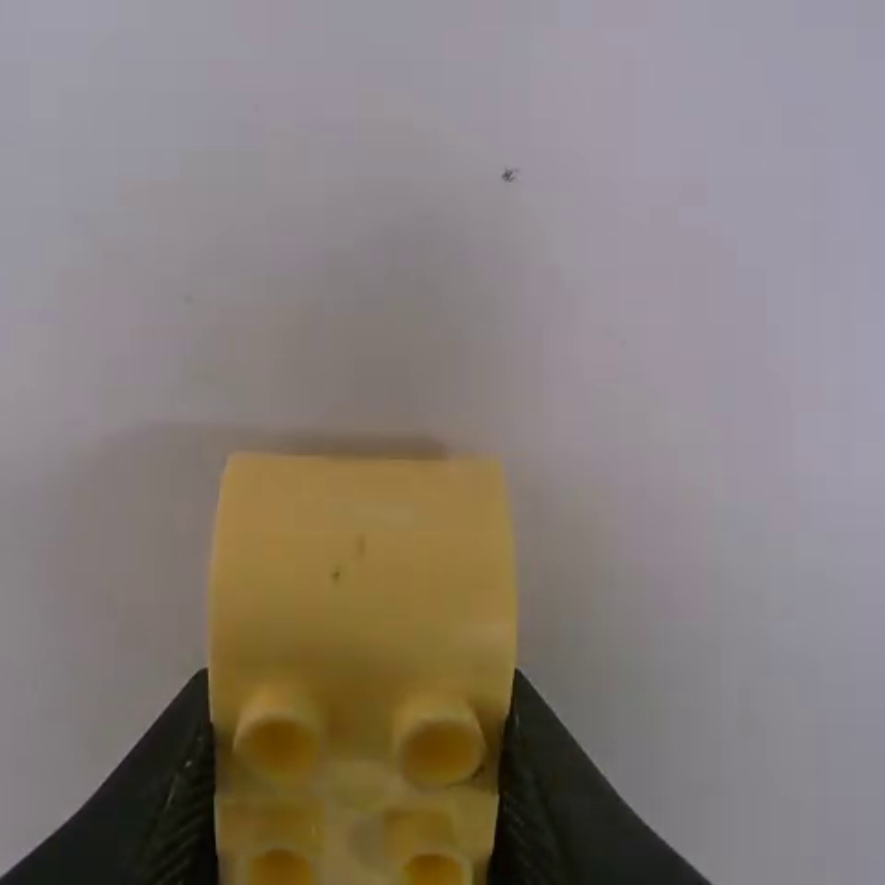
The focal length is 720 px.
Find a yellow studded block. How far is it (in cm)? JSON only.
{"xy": [364, 598], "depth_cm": 7.2}
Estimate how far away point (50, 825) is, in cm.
11.1
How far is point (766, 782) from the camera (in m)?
0.10
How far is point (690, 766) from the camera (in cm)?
10.1
